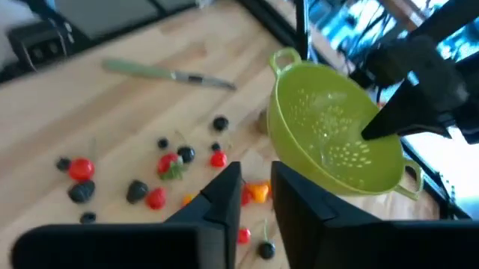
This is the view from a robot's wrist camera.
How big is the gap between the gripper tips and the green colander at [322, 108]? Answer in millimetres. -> 204 mm
